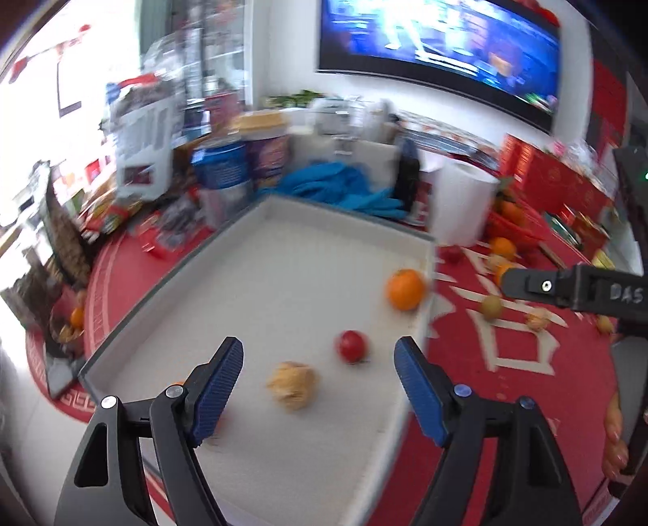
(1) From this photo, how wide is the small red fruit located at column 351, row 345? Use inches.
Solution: The small red fruit located at column 351, row 345: about 1.0 inches.
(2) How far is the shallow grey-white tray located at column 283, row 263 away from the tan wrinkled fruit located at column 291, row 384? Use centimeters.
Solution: The distance is about 14.1 centimeters.
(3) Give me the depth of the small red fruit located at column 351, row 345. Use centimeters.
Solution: It's about 16.5 centimeters away.
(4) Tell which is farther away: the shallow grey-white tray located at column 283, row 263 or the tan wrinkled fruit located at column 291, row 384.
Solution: It's the shallow grey-white tray.
